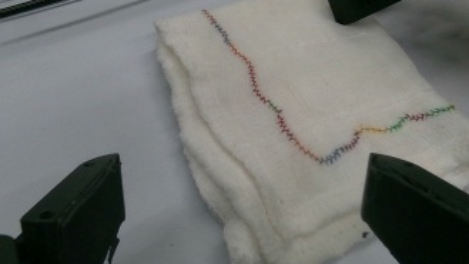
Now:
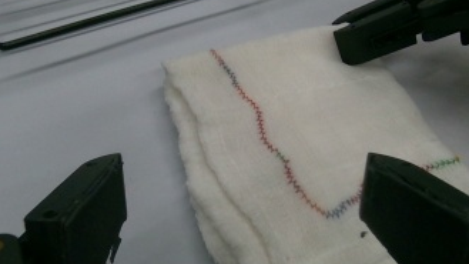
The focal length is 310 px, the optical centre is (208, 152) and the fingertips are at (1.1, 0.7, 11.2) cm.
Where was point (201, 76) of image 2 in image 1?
[193, 34]
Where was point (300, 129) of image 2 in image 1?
[292, 81]
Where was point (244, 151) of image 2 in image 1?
[237, 103]
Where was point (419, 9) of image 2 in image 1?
out of view
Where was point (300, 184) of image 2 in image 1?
[293, 133]
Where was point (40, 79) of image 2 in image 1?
[34, 44]
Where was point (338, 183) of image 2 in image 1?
[331, 131]
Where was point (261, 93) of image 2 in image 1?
[253, 49]
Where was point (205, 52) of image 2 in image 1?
[198, 12]
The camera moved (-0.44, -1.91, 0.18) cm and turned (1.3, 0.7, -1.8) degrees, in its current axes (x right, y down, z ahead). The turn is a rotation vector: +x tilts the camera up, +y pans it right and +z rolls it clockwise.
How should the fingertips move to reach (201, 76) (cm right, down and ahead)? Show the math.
In image 1: (193, 34)
Lens distortion: small
Corrected for the turn = (193, 34) rotated by (-1.3, -0.7, 1.8) degrees = (193, 41)
Shift in y = 41 − 76 = -35 px
Pixels from centre = 41 − 152 = -111 px
Depth = (focal length × move down − pixels from centre × move ahead) / shift = (310 × (-1.91) − (-111) × 0.18) / (-35) = (-592.1 − (-19.98)) / (-35) = -572.12 / (-35) = 16.3 cm
Right of the camera = (x − centre x) × depth / focal length = (201 − 208) × 16.3 / 310 = -0.4 cm
Down from the camera = (y − centre y) × depth / focal length = (76 − 152) × 16.3 / 310 = -4.0 cm
From the fingertips = (right, down, depth) − fingertips = (-0.4, -4.0, 16.3) − (1.1, 0.7, 11.2) = (-1.5, -4.7, 5.1) cm
Between the fingers? no
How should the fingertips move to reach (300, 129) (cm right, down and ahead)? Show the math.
In image 1: (292, 81)
Lens distortion: small
Corrected for the turn = (292, 81) rotated by (-1.3, -0.7, 1.8) degrees = (290, 91)
Shift in y = 91 − 129 = -38 px
Pixels from centre = 91 − 152 = -61 px
Depth = (focal length × move down − pixels from centre × move ahead) / shift = (310 × (-1.91) − (-61) × 0.18) / (-38) = (-592.1 − (-10.98)) / (-38) = -581.12 / (-38) = 15.3 cm
Right of the camera = (x − centre x) × depth / focal length = (300 − 208) × 15.3 / 310 = 4.5 cm
Down from the camera = (y − centre y) × depth / focal length = (129 − 152) × 15.3 / 310 = -1.1 cm
From the fingertips = (right, down, depth) − fingertips = (4.5, -1.1, 15.3) − (1.1, 0.7, 11.2) = (3.4, -1.8, 4.1) cm
Between the fingers? no
